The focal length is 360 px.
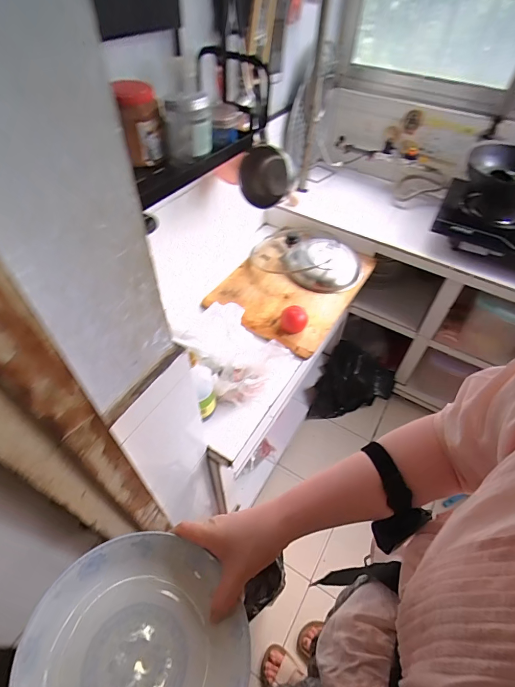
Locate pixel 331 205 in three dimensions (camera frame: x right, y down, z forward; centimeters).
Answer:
(29.9, -55.4, 143.3)

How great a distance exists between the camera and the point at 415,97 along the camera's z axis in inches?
48.40

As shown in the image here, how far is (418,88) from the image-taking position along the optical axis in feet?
3.923

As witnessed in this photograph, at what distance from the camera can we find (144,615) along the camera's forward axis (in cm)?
35.6

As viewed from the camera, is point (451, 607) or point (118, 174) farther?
point (118, 174)

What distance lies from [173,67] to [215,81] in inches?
5.71

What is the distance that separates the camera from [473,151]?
116.9 centimetres

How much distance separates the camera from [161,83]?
0.733m

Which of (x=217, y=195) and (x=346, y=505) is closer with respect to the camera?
(x=346, y=505)

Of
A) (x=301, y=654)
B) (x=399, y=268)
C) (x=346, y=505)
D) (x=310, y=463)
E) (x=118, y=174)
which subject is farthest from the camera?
(x=310, y=463)

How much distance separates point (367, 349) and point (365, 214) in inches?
24.68

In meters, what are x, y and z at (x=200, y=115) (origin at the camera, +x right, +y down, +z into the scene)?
(-0.106, -0.420, 0.656)

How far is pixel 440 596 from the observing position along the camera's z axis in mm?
240

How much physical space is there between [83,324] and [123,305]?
5.3 cm

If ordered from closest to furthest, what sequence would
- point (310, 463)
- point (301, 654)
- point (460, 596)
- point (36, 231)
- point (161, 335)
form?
1. point (460, 596)
2. point (36, 231)
3. point (161, 335)
4. point (301, 654)
5. point (310, 463)

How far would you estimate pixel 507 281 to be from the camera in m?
1.069

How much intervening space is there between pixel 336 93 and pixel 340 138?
0.505 ft

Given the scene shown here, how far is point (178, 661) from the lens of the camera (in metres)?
0.334

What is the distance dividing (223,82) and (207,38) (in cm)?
8.5

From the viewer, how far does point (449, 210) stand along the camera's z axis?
125.5 cm

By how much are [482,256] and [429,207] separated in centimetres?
36.3

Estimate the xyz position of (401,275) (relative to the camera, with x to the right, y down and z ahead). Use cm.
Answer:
(58.0, -27.3, 143.5)

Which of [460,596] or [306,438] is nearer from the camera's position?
[460,596]
